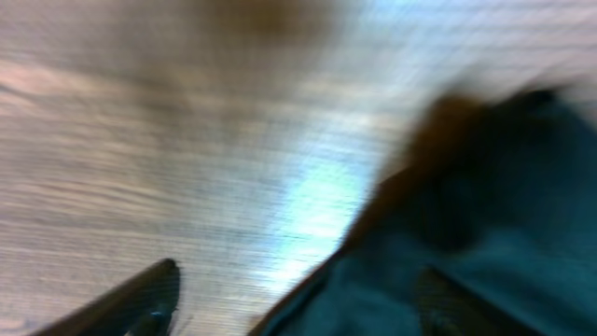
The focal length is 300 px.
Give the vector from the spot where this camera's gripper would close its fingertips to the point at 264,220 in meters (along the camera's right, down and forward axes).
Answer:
(-0.015, -0.010, 0.044)

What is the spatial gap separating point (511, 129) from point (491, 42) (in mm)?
32

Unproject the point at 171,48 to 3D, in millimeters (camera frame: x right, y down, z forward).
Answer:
(-44, -41, 103)

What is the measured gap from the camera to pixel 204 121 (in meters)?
0.116

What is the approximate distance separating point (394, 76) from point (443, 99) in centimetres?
2.1

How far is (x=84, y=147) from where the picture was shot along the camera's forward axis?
12.4 centimetres

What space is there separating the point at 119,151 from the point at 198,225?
0.153ft

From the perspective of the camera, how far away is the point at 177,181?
130 millimetres

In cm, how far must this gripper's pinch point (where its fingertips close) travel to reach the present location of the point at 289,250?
5.4

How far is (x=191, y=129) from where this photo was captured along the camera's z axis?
0.118 meters

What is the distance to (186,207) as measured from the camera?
0.137m

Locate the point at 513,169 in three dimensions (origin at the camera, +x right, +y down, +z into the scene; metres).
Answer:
(0.078, 0.000, 0.110)

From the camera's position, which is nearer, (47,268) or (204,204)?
(204,204)

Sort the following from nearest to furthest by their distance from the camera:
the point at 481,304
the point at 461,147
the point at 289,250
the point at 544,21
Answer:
the point at 481,304 → the point at 544,21 → the point at 461,147 → the point at 289,250

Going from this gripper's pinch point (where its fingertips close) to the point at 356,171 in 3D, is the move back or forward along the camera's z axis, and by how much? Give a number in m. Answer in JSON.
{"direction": "forward", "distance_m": 0.029}

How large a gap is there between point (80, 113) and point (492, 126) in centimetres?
15.6

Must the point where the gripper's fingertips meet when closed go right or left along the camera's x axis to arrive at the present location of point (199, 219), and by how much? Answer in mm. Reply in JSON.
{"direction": "left", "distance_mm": 46}

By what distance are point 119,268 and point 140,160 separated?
0.239 feet

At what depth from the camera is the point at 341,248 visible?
14.7cm

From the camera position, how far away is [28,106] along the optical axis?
11.5cm

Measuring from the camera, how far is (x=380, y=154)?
4.73 inches

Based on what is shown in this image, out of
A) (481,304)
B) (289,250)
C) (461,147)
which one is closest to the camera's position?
(481,304)

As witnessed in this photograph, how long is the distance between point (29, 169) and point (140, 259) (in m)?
0.064

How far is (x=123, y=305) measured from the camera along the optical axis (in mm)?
65

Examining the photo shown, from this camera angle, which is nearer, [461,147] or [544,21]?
[544,21]

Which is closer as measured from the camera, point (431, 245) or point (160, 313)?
point (160, 313)

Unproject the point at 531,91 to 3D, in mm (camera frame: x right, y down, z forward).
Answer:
(82, -27, 105)
